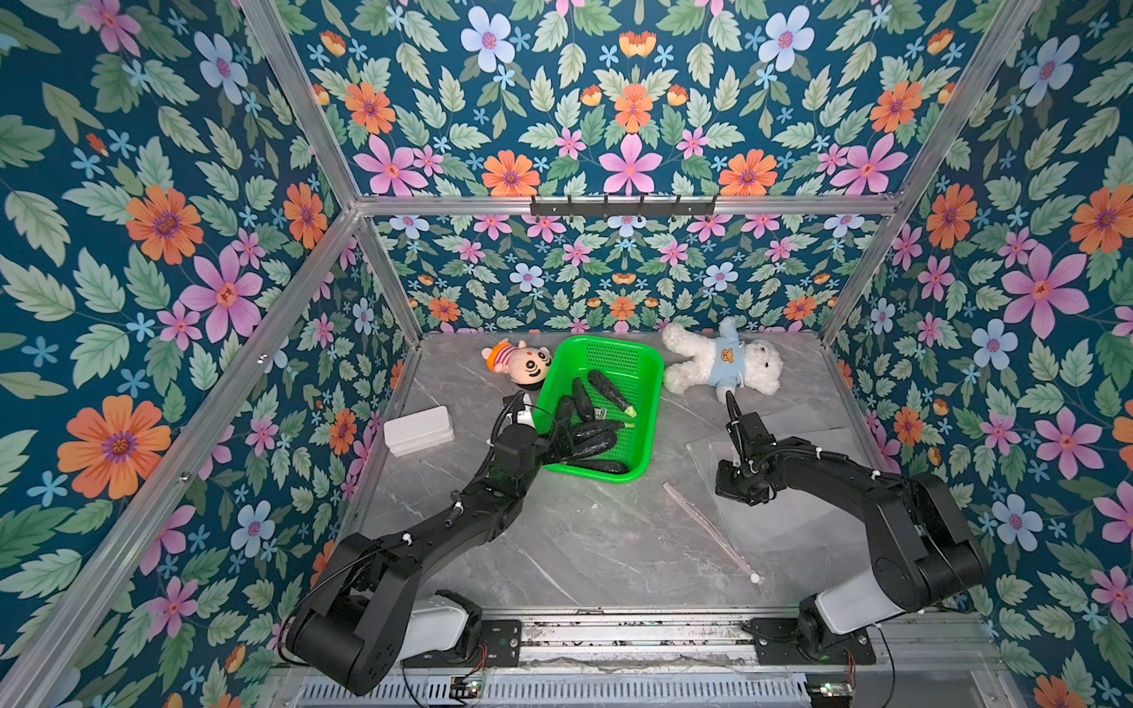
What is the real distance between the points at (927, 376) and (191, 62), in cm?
136.4
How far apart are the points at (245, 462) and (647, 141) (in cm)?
91.3
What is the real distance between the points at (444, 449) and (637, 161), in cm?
76.0
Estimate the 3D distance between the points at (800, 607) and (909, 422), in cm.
52.4
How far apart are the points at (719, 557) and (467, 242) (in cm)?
89.3
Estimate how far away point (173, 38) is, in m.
0.57
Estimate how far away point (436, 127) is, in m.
0.84
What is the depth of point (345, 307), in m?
0.96
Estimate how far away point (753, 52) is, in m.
0.74
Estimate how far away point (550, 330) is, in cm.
125.1
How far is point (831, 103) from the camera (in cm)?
80.6
